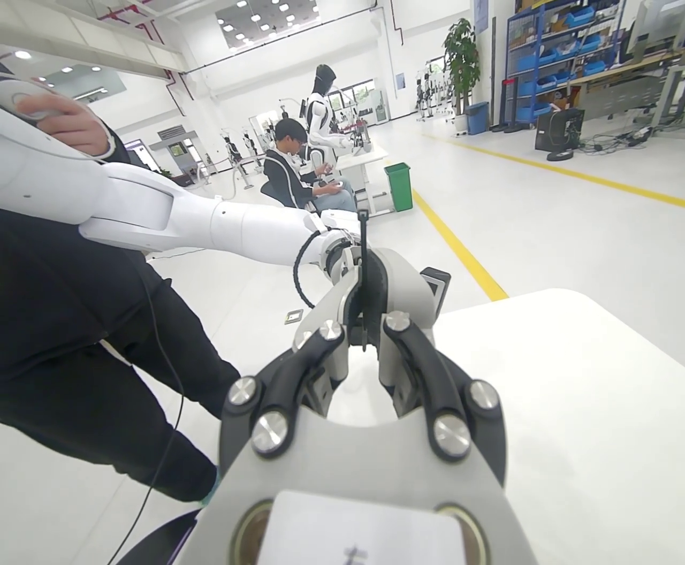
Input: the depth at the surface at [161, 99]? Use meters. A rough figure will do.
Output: around 5.1 metres
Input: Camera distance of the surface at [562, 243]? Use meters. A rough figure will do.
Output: around 1.6 metres
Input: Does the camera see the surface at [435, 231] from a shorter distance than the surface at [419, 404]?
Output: no
